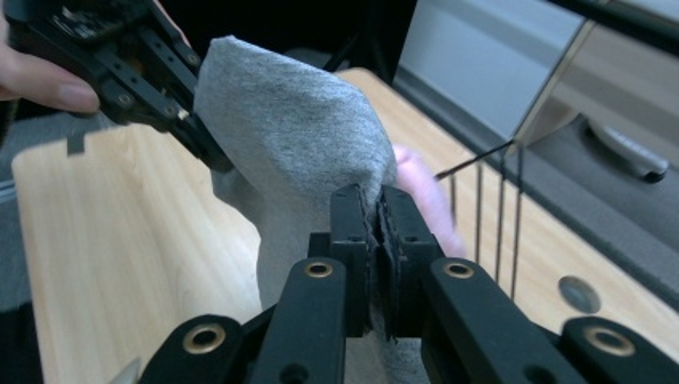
[request] ok so the point at 293,117 and the point at 562,260, which one is further away from the camera in this shot
[reply] The point at 562,260 is more distant.
[request] Distance between the point at 397,148 and the point at 574,157 please
Answer in cm.
[reply] Around 170.4 cm, point to point.
[request] The point at 191,58 and the point at 31,282: which one is nearer to the camera?
[reply] Going with the point at 191,58.
[request] Is distance camera to the point at 574,157 smaller than 90 cm? Answer yes or no.
[reply] no
[request] Depth to the point at 397,148, please. Answer in cm.
[reply] 24.4 cm from the camera.
[request] How much distance separates the camera from the point at 511,295 (cm)?
[reply] 40.5 cm, roughly.
